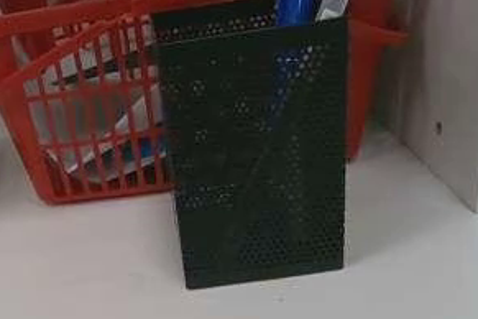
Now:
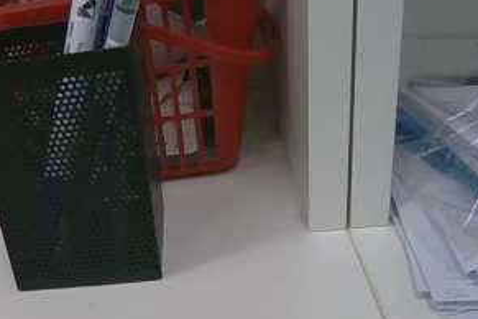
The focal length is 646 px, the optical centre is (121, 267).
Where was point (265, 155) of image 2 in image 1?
[381, 144]
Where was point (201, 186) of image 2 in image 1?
hidden
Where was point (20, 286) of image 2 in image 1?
[189, 285]
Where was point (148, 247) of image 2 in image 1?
[336, 234]
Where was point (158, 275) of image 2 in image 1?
[340, 264]
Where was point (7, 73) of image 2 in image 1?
[211, 48]
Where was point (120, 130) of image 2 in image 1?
[323, 108]
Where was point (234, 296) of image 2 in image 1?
[435, 280]
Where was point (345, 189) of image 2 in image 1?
out of view
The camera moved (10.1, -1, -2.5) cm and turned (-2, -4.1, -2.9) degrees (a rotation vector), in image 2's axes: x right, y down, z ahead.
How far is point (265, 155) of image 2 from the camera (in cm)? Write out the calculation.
Same point in image 1: (381, 144)
Lens distortion: small
Corrected for the turn = (381, 144) rotated by (2, 4.1, 2.9) degrees = (445, 131)
Parallax in x = 445 - 265 = 180 px
Pixels from centre = 445 - 121 = 324 px
Depth = (focal length · move right - pixels from centre · move ahead) / parallax = (646 · 10.1 - 324 · (-2.5)) / 180 = (6524.6 - (-810)) / 180 = 7334.6 / 180 = 40.7 cm
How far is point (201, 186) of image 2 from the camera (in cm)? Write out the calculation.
Same point in image 1: hidden, so can't triangulate
Depth by eye ≈ 38.3 cm
